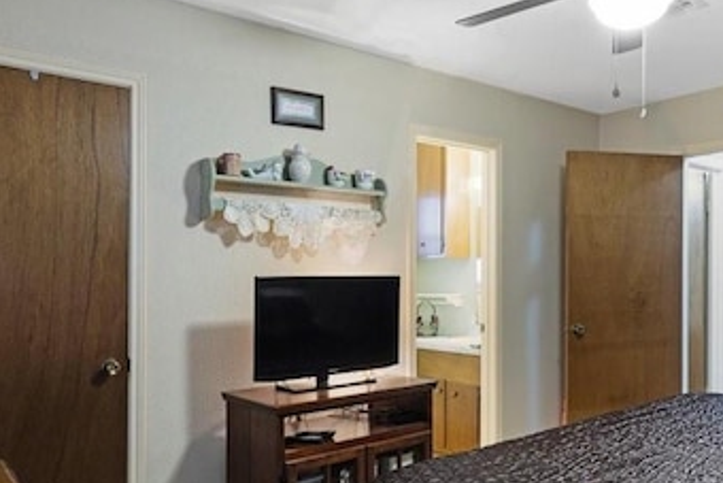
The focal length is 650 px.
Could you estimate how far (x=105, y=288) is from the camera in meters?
2.78

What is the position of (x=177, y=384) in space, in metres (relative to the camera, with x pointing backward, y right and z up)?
(-2.93, -0.78, -0.62)

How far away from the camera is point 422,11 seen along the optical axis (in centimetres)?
299

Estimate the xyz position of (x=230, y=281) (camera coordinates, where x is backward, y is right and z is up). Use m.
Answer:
(-3.09, -0.58, -0.19)

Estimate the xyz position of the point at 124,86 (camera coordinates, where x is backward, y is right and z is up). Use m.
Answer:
(-2.85, -0.96, 0.63)

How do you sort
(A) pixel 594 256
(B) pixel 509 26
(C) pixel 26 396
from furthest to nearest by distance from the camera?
(A) pixel 594 256 > (B) pixel 509 26 > (C) pixel 26 396

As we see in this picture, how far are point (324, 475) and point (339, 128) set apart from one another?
5.60ft

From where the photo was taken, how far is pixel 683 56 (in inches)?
135

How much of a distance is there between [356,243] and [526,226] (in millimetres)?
1373

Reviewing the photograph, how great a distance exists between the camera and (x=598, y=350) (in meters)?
4.08

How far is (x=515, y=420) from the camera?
407cm

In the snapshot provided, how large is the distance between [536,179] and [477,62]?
3.32 feet

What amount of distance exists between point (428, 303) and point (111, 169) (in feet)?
9.45

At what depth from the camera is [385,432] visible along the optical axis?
2895 millimetres

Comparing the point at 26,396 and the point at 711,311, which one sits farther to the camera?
the point at 711,311

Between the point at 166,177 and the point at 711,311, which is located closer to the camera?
the point at 166,177

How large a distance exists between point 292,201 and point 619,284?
2294 millimetres

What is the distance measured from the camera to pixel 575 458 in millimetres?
1704

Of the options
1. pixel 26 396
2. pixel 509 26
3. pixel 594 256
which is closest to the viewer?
pixel 26 396

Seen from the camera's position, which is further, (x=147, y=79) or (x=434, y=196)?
(x=434, y=196)

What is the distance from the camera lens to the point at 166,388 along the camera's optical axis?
2.90 metres

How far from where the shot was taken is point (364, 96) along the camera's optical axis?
3.54 m

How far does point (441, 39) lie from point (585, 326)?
80.1 inches
